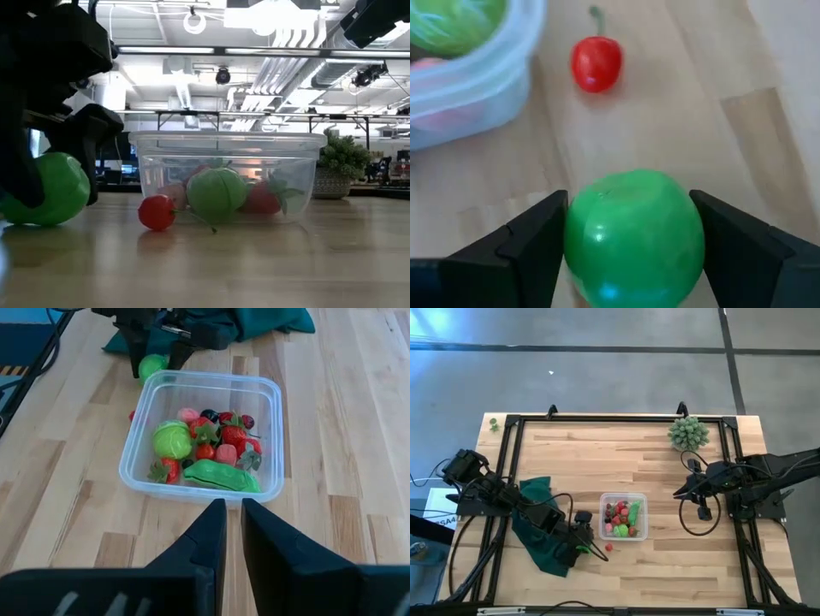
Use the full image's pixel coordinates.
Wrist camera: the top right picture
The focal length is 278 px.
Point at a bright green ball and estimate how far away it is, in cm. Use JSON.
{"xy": [634, 235], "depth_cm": 8.0}
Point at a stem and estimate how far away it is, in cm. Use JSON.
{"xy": [599, 19], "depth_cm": 15.1}
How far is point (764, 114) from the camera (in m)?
0.141
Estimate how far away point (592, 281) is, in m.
0.082
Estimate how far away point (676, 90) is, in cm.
14.2
